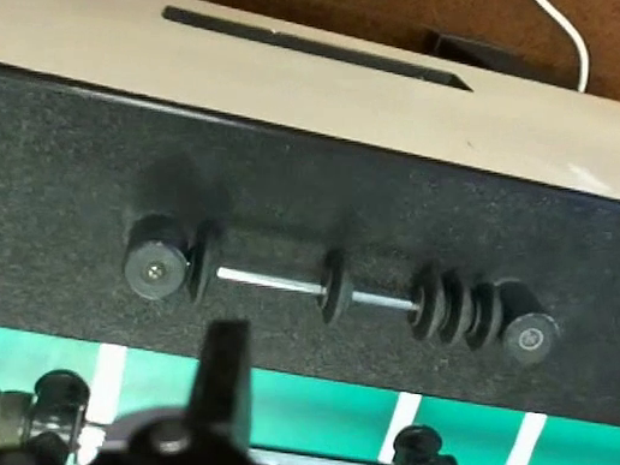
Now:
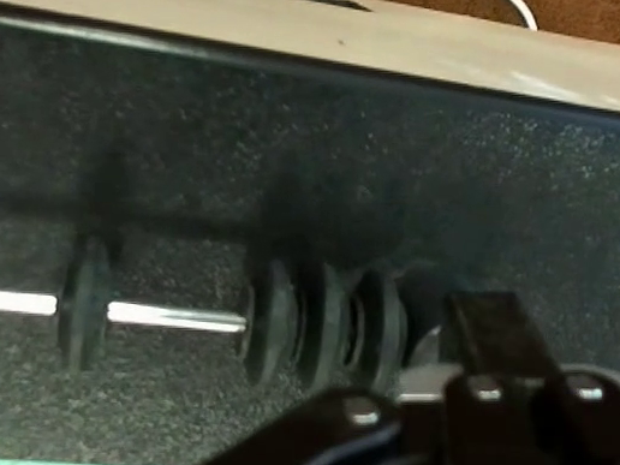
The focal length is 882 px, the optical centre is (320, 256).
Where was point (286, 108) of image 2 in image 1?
[444, 191]
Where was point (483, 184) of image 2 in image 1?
[547, 237]
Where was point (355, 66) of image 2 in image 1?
[483, 170]
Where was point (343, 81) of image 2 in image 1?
[476, 178]
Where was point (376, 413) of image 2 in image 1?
on the gripper
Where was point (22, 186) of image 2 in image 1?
[301, 224]
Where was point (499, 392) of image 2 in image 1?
on the gripper
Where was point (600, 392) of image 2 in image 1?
on the gripper
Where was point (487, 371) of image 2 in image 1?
on the gripper
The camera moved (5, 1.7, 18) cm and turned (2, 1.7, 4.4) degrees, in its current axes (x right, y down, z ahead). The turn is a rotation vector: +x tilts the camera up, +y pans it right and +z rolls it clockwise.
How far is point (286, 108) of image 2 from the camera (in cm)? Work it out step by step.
Same point in image 1: (444, 191)
Lens distortion: small
With the camera's turn undone = (444, 191) rotated by (-2, -1.7, -4.4) degrees = (413, 214)
Shift in x = 413 - 286 = 127 px
Pixels from centre = 413 - 320 = 93 px
Depth = (focal length * move right - pixels from centre * move ahead) / shift = (882 * 5 - 93 * 18) / 127 = (4410 - 1674) / 127 = 2736 / 127 = 21.5 cm
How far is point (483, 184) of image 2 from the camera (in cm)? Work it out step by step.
Same point in image 1: (547, 237)
Lens distortion: small
With the camera's turn undone = (547, 237) rotated by (-2, -1.7, -4.4) degrees = (518, 252)
Shift in y = 252 - 184 = 68 px
Pixels from centre = 252 - 256 = -4 px
Depth = (focal length * move down - pixels from centre * move ahead) / shift = (882 * 1.7 - (-4) * 18) / 68 = (1499.4 - (-72)) / 68 = 1571.4 / 68 = 23.1 cm
